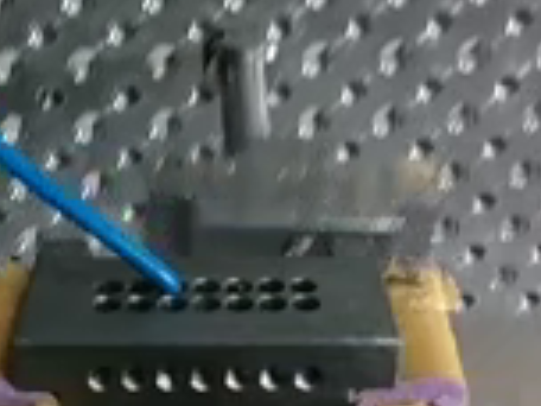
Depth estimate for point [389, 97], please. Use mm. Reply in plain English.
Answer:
Close to 289 millimeters.
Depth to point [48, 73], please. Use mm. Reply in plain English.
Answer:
It's roughly 274 millimeters from the lens.
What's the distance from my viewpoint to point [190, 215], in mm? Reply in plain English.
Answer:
158 millimeters from the camera.
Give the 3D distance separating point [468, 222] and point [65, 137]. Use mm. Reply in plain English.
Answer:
My estimate is 120 millimeters.
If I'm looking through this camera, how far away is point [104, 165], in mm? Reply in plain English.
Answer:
The camera is 294 millimeters from point [104, 165].
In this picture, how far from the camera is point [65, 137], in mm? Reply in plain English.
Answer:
Looks like 288 millimeters.
